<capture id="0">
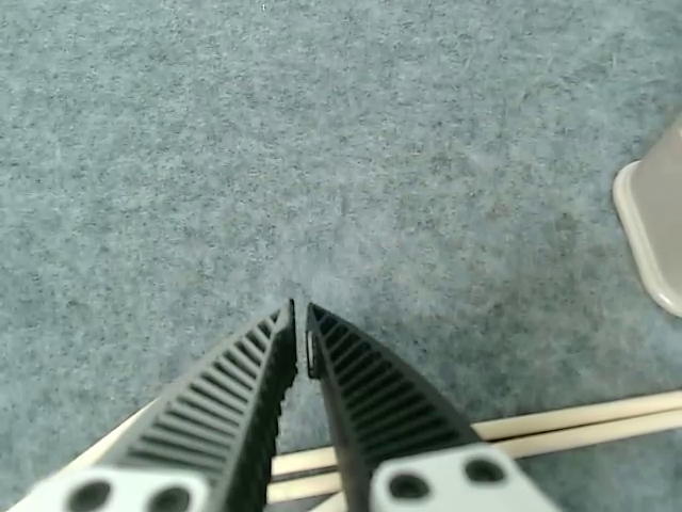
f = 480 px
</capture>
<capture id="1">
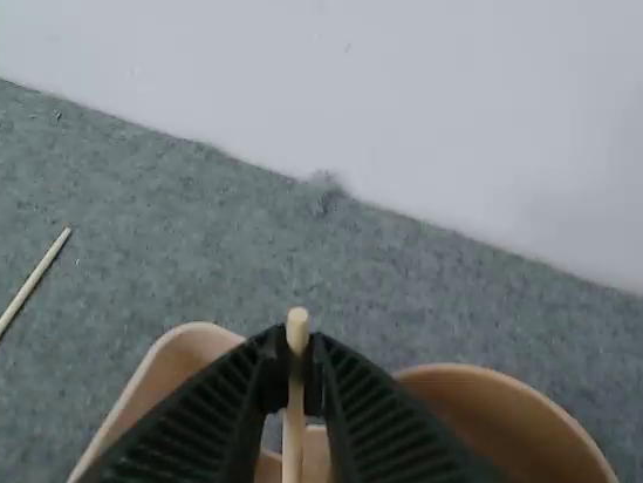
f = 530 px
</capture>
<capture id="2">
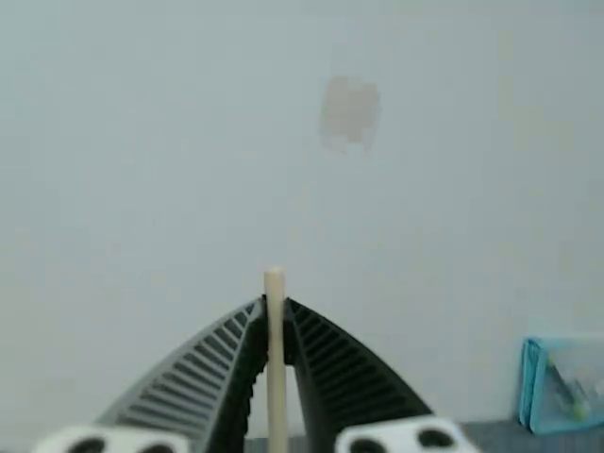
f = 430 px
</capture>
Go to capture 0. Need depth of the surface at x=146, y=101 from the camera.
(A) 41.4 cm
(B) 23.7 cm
B
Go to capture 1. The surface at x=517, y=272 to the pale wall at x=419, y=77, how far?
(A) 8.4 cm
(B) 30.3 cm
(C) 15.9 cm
C
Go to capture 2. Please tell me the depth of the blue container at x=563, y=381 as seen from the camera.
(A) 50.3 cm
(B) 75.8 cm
A
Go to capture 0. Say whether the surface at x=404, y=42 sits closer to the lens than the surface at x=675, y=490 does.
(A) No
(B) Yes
A
